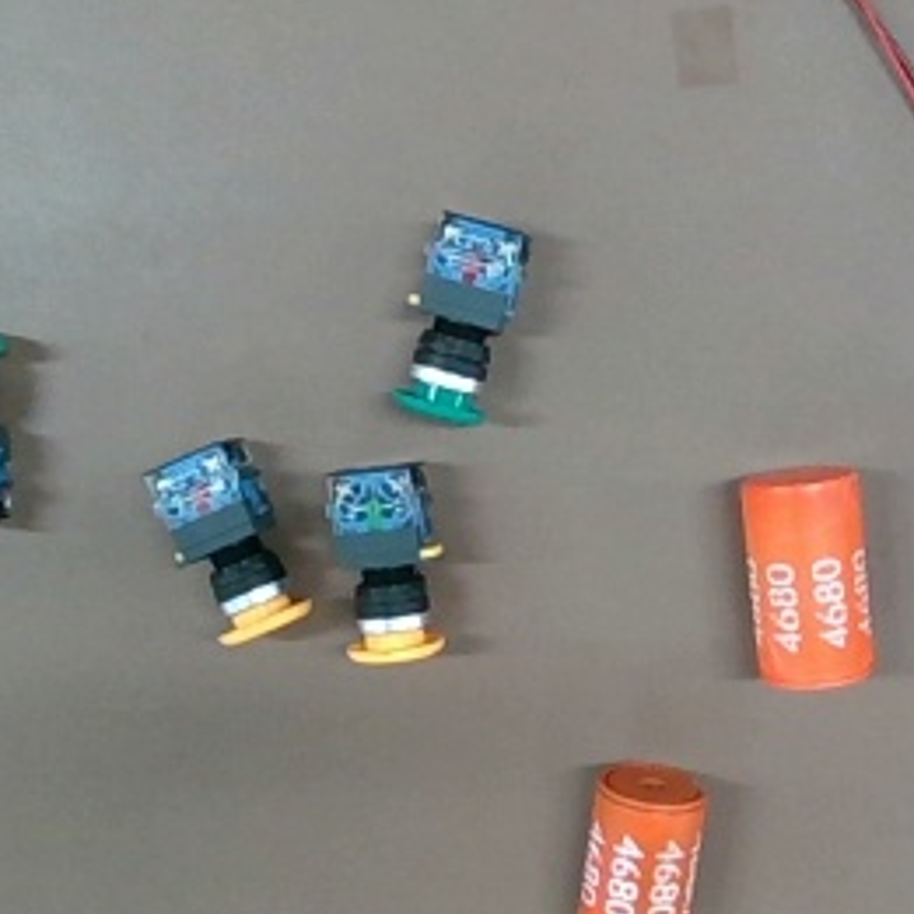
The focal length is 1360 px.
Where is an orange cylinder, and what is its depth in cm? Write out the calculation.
Location: (649, 814)
Edge pixels: (583, 867), (690, 883)
Size in pixels = sqrt((690 - 583)^2 + (883 - 867)^2) = 108 px
Physical size ≈ 4.3 cm
Depth = focal length * physical size / size in pixels = 1360 * 4.3 / 108 = 54.1 cm
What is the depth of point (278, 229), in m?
0.544
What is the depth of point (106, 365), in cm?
55.4
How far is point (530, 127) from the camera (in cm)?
53.6
